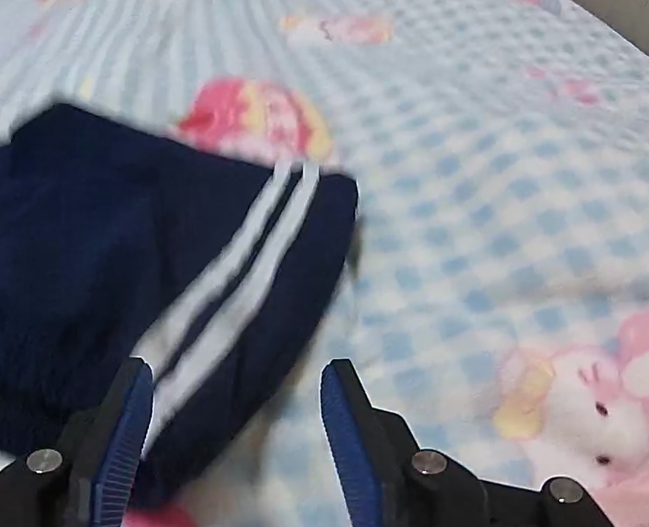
Input: Kindly provide the distance between the surface at (321, 365) and the surface at (50, 414).
Output: 12.6 centimeters
Input: How much distance separates the camera from the surface at (50, 414)?
Output: 17.2 centimeters
Input: Which object, the surface at (521, 455) or the surface at (67, 452), has more distance to the camera?
Output: the surface at (521, 455)
Input: Seen from the camera, which is farther off, the surface at (212, 210) or the surface at (321, 365)?
Output: the surface at (212, 210)
Input: What's the z-distance of the surface at (400, 142) from the camera?
Output: 35.5 centimeters
